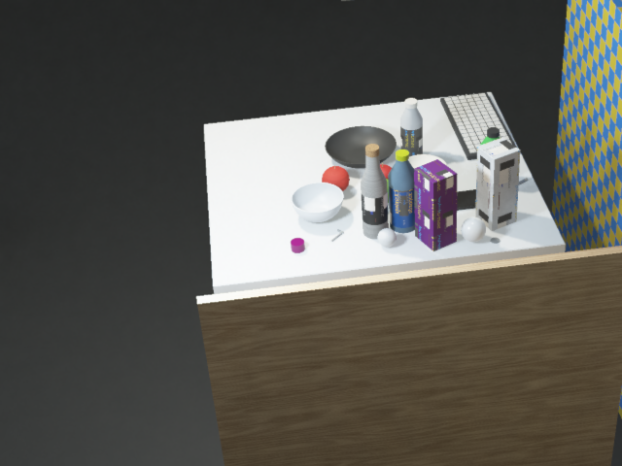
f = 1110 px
Of the two, the keyboard seen at (473, 120) and the ball seen at (387, 237), the one nearest the camera is the ball.
The camera sees the spot at (390, 313) at a depth of seven feet.
The distance from the camera to the spot at (351, 143) is nine feet.
The depth of the spot at (386, 142) is nine feet.
The bowl seen at (354, 145) sits nine feet from the camera.
From where the picture was taken, the spot at (542, 339) is about seven feet away.
Measured from the camera, the bottle seen at (401, 194) is eight feet away.
